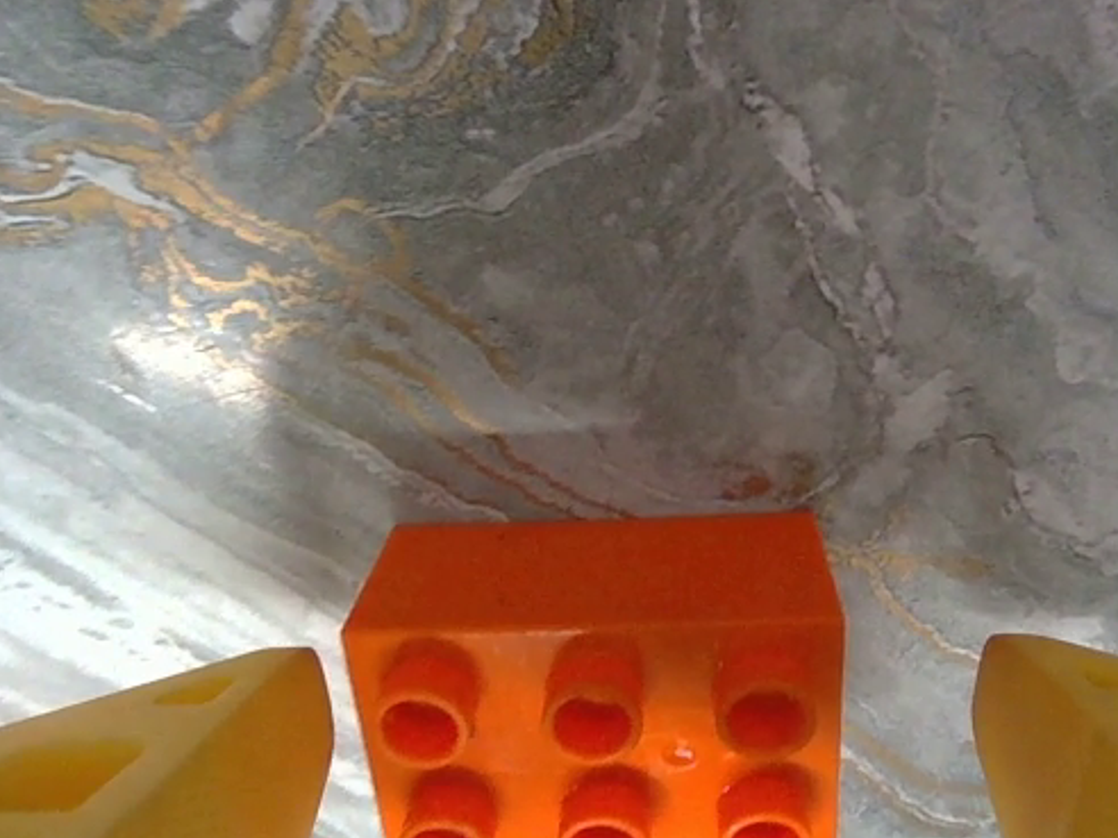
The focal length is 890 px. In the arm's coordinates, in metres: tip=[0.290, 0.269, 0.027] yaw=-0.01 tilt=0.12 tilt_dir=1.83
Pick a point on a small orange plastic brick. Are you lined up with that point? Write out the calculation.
Small orange plastic brick: at (598, 700)
Spot straight below the gripper: (653, 686)
Error right in the image ≈ -0.004 m
Error up in the image ≈ 0.006 m
Image right, in the arm's axes = (cos(yaw), sin(yaw)) = (cos(-0.01), sin(-0.01)) = (1.000, -0.010)
Image up, in the arm's axes = (-sin(yaw), cos(yaw)) = (0.010, 1.000)
Move = error right · image right + error up · image up = -0.004 · (1.000, -0.010) + 0.006 · (0.010, 1.000) = (-0.004, 0.006) m
New position = tip + move = (0.290, 0.269) + (-0.004, 0.006) = (0.286, 0.275) m
Distance to move = √((-0.004)² + 0.006²) = 0.007 m
Lined up (within 0.02 m)? 0.007 < 0.02, so yes
